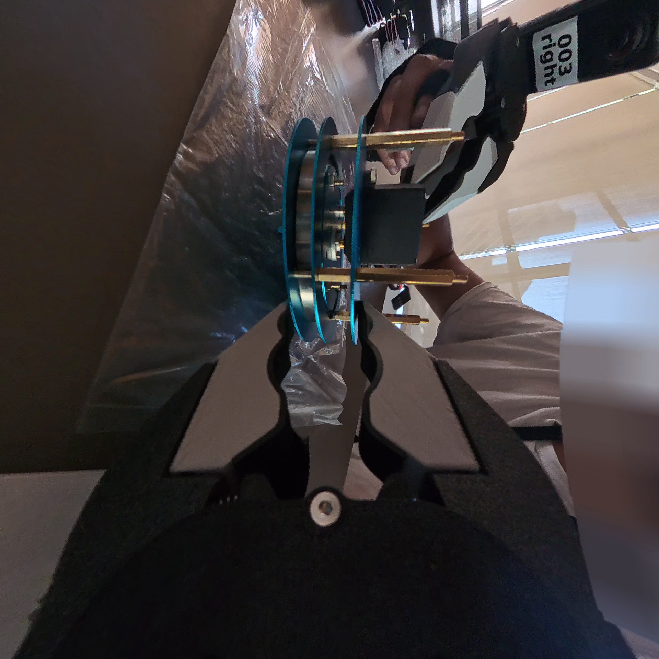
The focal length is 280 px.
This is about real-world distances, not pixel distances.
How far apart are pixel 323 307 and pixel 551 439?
0.954 feet

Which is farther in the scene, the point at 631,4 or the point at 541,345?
the point at 541,345

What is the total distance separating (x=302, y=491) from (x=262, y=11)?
0.299 metres

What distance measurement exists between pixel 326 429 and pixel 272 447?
150 mm

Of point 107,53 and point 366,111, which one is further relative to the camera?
point 366,111

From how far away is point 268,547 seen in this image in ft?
0.152

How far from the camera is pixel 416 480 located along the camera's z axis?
0.064 metres

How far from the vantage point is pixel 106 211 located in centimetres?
9.0

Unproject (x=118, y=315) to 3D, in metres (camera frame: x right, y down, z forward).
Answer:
(-0.070, -0.005, 0.092)

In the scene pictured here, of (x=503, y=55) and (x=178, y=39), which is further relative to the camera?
(x=503, y=55)

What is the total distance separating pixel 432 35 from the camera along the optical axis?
1.569 m

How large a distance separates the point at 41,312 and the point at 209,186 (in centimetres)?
8.3

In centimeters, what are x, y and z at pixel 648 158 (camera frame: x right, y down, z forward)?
(271.4, -145.1, 234.9)

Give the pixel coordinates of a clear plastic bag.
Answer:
(249, 185)

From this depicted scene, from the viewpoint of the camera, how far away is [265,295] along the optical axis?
0.157 meters

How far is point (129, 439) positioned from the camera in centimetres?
9.2

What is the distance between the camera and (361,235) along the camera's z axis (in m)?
0.124

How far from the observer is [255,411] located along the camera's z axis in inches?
2.96
